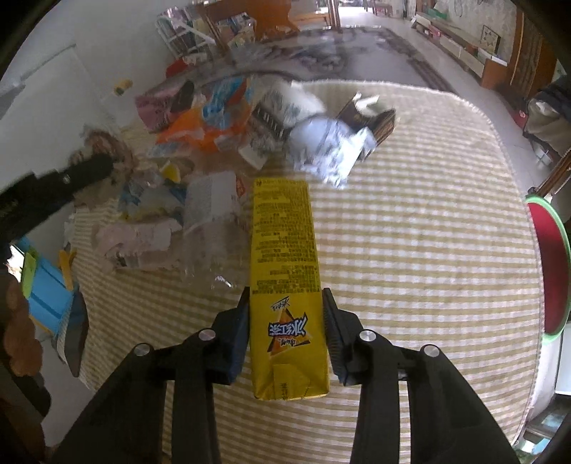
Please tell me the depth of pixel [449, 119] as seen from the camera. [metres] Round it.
approx. 0.19 metres
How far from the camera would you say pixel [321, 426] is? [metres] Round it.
approx. 0.12 metres
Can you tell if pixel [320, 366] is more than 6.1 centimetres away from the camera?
yes
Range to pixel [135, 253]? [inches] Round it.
approx. 7 inches
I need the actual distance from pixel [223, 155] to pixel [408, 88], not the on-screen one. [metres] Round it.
approx. 0.27 metres
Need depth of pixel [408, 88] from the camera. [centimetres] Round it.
approx. 22 centimetres
